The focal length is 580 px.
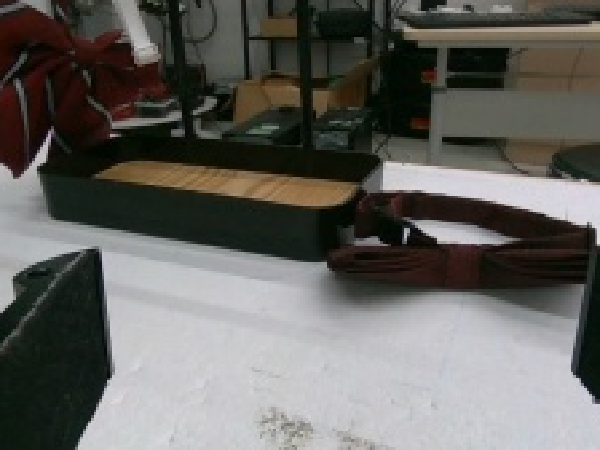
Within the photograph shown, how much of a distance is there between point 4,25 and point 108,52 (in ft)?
0.235

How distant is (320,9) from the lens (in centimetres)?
319.0

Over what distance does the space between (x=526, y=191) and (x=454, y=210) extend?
0.076 meters

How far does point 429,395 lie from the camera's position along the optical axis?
0.657 ft

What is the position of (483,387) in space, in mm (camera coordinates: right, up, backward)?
(64, -57, -204)

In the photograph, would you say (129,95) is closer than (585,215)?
No

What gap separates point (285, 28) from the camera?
9.693 feet

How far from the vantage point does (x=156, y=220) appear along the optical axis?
0.322m

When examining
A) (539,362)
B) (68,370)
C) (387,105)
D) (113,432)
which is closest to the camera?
(68,370)

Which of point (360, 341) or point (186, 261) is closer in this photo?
point (360, 341)

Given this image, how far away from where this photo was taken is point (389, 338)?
232mm

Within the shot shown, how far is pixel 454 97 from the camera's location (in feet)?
5.934

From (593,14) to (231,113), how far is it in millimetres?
1926

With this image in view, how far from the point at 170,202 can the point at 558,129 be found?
1.746 m

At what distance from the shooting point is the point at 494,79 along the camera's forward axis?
8.073ft

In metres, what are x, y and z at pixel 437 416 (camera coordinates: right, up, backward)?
(0.045, -0.063, -0.191)

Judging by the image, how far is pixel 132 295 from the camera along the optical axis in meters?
0.267

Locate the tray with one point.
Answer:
(229, 188)
